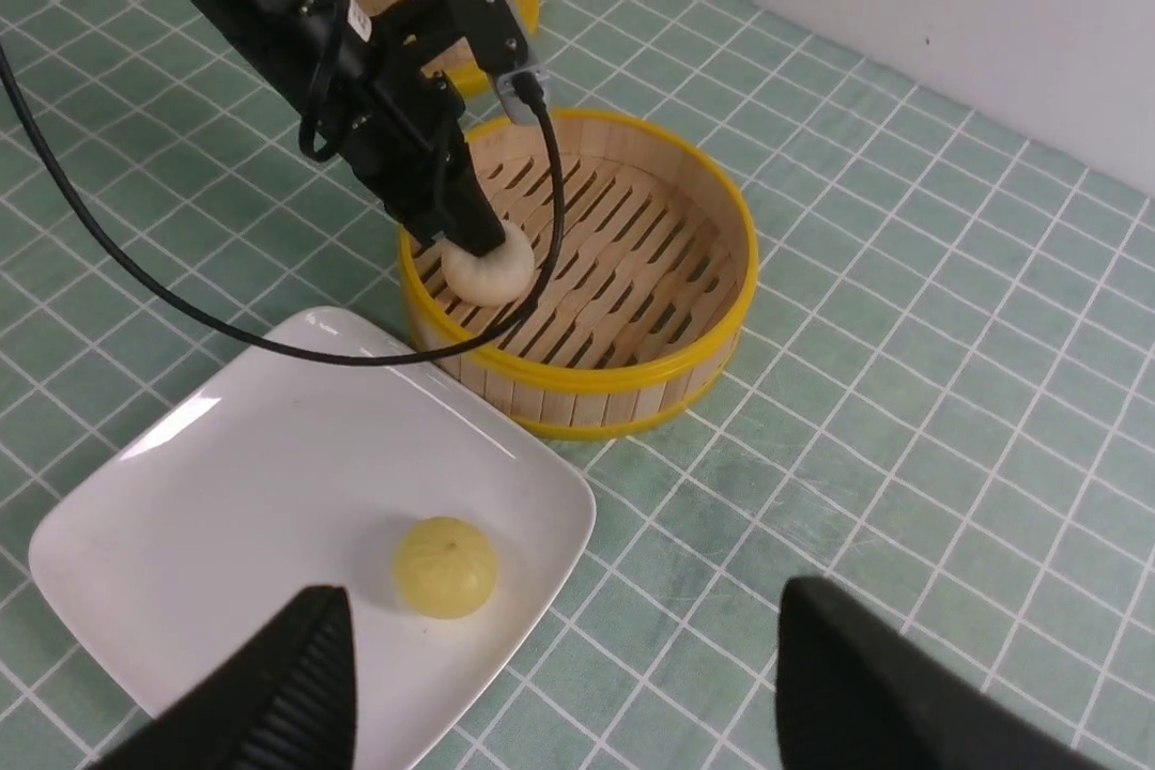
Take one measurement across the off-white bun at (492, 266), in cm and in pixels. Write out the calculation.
Physical size ≈ 5.6 cm
Edge pixels: (446, 283), (533, 252)
Apparent size = sqrt((533 - 446)^2 + (283 - 252)^2) = 92 px
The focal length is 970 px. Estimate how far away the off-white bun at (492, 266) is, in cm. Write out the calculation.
Distance from the camera = focal length * physical size / apparent size = 970 * 5.6 / 92 = 59.0 cm
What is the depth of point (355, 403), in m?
0.594
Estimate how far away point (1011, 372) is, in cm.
63.4
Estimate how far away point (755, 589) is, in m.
0.545
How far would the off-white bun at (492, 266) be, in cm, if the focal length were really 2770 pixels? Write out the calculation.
Distance from the camera = focal length * physical size / apparent size = 2770 * 5.6 / 92 = 168.6 cm
